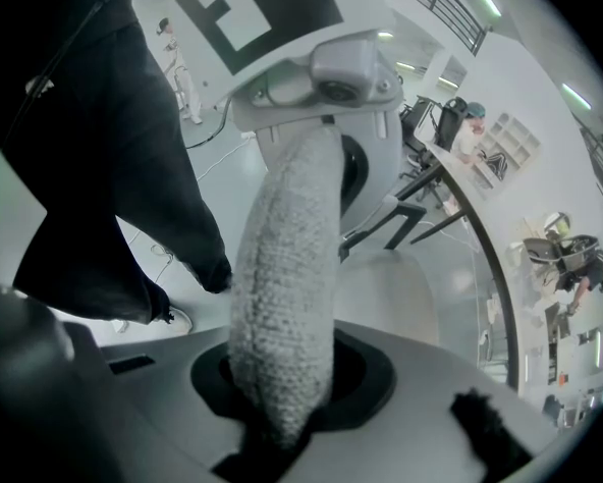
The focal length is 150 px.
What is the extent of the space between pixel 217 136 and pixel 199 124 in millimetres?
603

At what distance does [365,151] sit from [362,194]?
3.3 centimetres

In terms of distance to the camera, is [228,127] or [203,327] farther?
[228,127]

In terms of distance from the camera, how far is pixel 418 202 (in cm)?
151.2

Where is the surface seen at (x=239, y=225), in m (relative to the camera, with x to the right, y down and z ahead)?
(-0.411, -0.105, 0.971)

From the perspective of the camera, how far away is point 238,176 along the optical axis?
1177 millimetres

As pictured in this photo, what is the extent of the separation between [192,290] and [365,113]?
3.329 ft

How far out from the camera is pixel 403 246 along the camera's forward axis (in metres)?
1.167

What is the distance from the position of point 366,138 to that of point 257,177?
4.182 ft

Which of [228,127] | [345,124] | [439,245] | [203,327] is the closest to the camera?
[345,124]

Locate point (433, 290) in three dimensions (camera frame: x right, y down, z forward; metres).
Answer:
(1.088, 0.411, 1.005)

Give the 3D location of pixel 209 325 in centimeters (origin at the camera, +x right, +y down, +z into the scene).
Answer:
(-49.2, 45.5, 68.6)

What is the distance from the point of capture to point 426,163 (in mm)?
1318

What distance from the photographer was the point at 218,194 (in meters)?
1.058

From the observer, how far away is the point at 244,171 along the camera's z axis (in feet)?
3.987

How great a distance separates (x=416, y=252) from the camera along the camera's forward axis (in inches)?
45.74

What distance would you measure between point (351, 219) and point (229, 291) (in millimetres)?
851

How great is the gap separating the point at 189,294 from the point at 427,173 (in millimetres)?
1273

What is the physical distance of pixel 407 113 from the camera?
80.80 inches

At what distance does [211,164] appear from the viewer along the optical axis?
1198 mm

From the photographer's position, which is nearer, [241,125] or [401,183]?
[241,125]

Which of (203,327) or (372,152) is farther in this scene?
(203,327)

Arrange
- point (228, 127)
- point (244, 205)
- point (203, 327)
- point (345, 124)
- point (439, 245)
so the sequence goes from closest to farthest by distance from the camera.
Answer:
point (345, 124)
point (203, 327)
point (244, 205)
point (439, 245)
point (228, 127)
